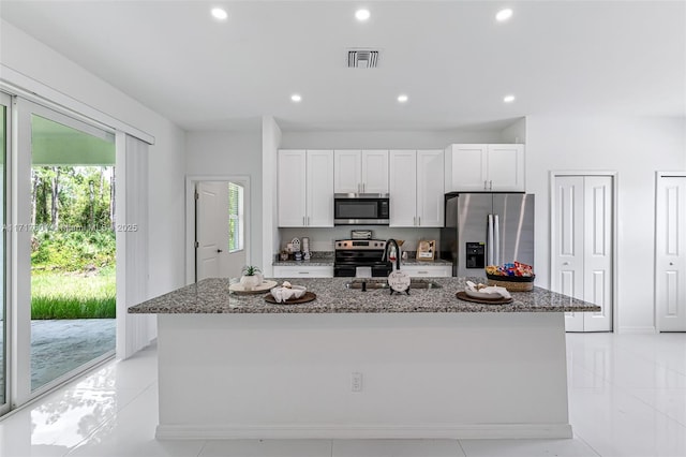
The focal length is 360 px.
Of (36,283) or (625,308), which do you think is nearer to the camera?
(36,283)

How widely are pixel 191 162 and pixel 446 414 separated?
4.34 metres

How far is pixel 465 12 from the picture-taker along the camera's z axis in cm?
219

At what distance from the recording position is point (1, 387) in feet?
8.13

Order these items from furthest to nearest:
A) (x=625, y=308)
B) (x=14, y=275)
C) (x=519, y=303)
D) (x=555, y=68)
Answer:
(x=625, y=308) > (x=555, y=68) > (x=14, y=275) > (x=519, y=303)

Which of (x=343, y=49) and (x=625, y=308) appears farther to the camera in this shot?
(x=625, y=308)

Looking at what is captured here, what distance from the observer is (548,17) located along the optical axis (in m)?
2.24

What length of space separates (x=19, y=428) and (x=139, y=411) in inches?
26.6

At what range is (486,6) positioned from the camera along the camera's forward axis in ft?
7.01

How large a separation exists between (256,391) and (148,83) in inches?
111

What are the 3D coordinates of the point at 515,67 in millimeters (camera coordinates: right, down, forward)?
(1397, -1310, 2926)

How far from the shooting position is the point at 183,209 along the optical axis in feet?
15.9

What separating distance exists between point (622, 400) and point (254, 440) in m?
2.67

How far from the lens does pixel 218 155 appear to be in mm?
4926

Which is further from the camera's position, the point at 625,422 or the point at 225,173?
the point at 225,173

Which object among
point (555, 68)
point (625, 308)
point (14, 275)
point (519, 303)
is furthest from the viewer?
point (625, 308)

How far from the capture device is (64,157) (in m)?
3.00

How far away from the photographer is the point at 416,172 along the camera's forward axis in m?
4.60

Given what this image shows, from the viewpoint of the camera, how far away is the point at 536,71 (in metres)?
3.02

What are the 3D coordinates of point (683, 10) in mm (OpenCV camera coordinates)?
(2063, -1322, 2184)

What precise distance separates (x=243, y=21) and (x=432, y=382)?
8.36ft

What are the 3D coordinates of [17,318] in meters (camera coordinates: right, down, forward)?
(-2.27, 0.62, 2.51)

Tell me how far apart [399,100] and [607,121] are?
8.78ft
